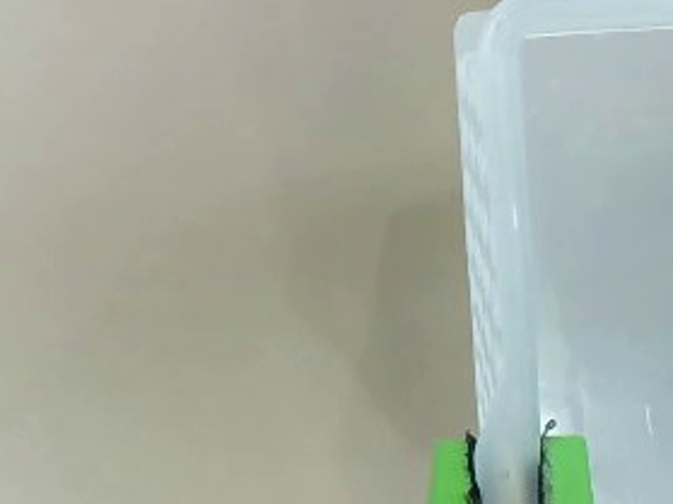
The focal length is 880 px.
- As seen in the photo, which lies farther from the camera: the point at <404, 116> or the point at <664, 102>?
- The point at <404, 116>.
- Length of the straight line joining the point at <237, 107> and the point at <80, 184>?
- About 2.3 inches.
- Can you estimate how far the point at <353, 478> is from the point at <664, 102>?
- About 6.6 inches.
